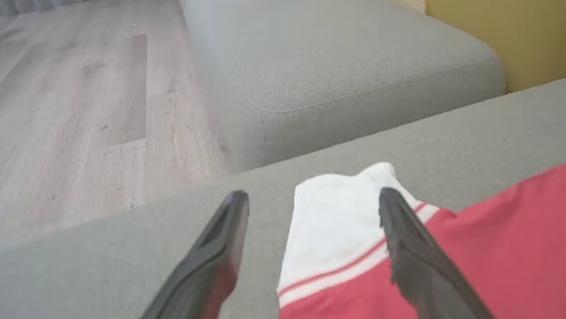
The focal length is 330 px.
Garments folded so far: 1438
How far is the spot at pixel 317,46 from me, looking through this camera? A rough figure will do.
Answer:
670mm
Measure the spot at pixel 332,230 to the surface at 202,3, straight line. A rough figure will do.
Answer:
1090mm
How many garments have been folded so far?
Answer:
So far, 1438 garments have been folded.
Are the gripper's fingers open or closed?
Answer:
Open
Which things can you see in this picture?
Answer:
I can see a red and white cloth, grey upholstered seating, a wood-look floor, something mustard yellow at the back and two dark gripper fingers.
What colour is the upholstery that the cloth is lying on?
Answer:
The upholstery under the cloth is grey.
